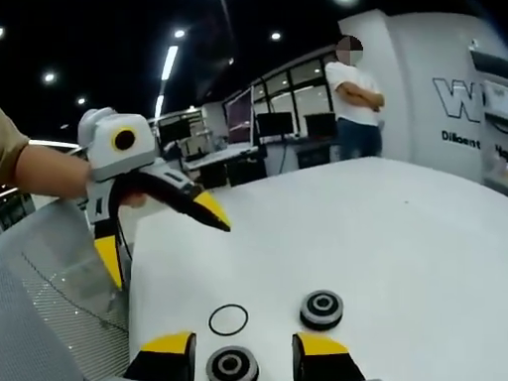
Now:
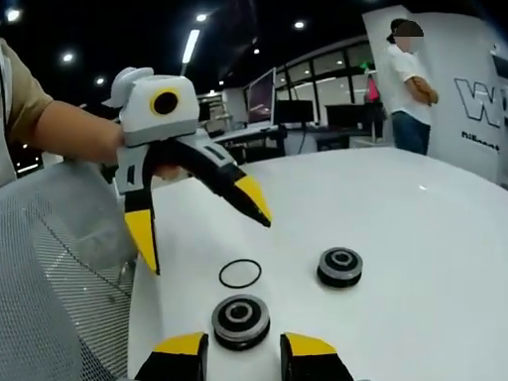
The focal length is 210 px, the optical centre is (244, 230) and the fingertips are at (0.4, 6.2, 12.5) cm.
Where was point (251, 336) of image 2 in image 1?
out of view
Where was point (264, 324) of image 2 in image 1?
[253, 372]
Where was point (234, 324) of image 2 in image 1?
[226, 375]
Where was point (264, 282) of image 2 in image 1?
[251, 325]
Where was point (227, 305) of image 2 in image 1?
[219, 356]
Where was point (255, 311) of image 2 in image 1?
[244, 362]
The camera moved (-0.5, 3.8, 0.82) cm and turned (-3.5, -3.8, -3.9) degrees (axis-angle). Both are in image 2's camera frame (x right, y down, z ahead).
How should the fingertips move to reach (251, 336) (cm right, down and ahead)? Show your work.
In image 1: out of view, so can't triangulate
Depth by eye ≈ 12.7 cm
Right of the camera ≈ 0.5 cm
Down from the camera ≈ 7.0 cm
From the fingertips = (right, down, depth) - fingertips = (0.5, 7.0, 12.7) - (0.4, 6.2, 12.5) = (0.1, 0.8, 0.2) cm
Between the fingers? yes
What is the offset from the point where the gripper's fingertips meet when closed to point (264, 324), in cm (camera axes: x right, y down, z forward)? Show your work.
In image 1: (253, 372)
Lens distortion: too large to triangulate
Depth by eye ≈ 13.3 cm
Right of the camera ≈ 1.4 cm
Down from the camera ≈ 6.5 cm
From the fingertips = (right, down, depth) - fingertips = (1.4, 6.5, 13.3) - (0.4, 6.2, 12.5) = (1.0, 0.3, 0.8) cm
Between the fingers? maybe
